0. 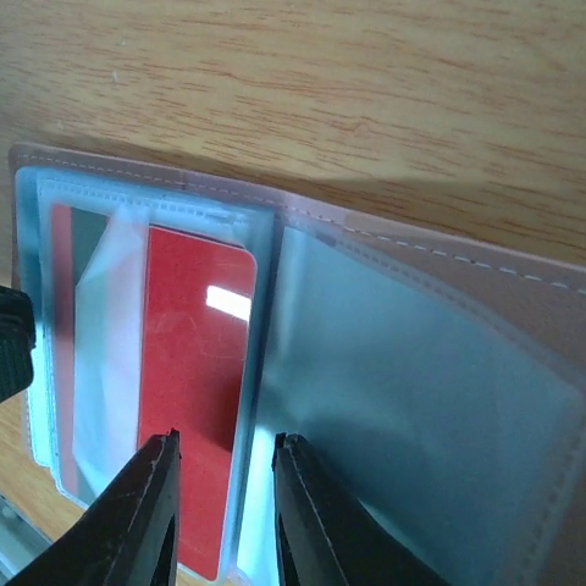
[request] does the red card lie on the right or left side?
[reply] left
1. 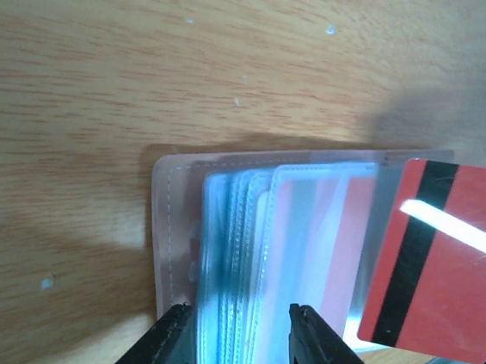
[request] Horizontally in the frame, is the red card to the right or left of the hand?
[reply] right
